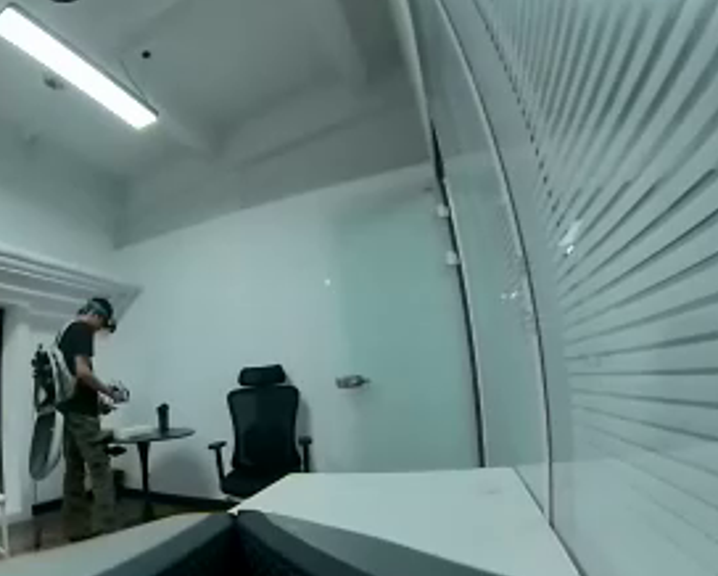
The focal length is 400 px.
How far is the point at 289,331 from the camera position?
3092 mm

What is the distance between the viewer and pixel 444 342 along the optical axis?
2.81 meters

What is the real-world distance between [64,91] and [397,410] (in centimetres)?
361.9

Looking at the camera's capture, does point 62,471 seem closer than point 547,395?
No

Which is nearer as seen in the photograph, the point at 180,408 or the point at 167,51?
the point at 167,51

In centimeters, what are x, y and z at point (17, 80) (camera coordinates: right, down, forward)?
(-252.0, -172.9, 220.6)

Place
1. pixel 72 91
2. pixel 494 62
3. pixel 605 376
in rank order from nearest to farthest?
1. pixel 605 376
2. pixel 494 62
3. pixel 72 91

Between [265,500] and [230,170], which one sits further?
[230,170]

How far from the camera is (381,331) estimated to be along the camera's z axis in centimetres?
293.1

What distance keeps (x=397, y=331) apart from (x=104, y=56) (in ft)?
9.90

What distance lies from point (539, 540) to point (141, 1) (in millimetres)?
3259

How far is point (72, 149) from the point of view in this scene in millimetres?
3181

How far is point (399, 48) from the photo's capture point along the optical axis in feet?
10.77

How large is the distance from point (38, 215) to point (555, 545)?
158.87 inches

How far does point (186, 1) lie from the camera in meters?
2.28

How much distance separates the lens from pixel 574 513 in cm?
52.5

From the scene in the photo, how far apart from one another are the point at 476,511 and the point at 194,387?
300.0 cm

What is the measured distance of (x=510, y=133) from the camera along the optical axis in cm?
68.5

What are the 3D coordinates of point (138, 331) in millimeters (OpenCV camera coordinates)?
(-2110, 411, 3452)

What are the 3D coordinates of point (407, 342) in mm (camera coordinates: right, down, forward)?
(348, 374, 2870)

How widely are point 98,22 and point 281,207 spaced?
6.610 ft

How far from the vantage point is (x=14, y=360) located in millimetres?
2598

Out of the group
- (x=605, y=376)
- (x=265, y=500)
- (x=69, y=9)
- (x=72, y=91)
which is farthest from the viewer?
(x=72, y=91)
